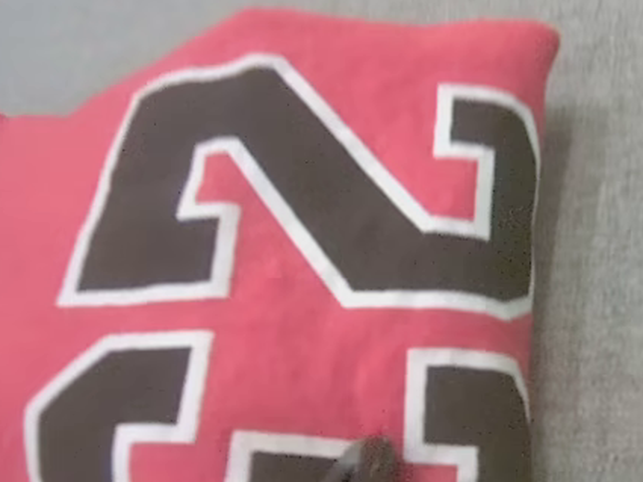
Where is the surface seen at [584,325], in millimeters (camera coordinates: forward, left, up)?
(122, -44, -13)

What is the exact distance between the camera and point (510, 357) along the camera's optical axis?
0.344 ft

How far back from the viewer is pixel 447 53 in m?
0.131

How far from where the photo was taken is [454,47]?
13.1 cm

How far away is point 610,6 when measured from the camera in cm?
16.8

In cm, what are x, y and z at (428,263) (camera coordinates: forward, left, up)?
(11.2, -1.5, -0.3)

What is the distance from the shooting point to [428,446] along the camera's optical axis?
9.9 centimetres

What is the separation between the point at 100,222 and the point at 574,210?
0.275 ft

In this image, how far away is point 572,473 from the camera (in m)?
0.108

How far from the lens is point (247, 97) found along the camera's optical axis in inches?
5.58

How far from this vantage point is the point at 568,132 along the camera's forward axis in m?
0.151

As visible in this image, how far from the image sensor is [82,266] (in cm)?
14.4

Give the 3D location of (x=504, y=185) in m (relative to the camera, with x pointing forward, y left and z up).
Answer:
(0.117, -0.028, 0.009)
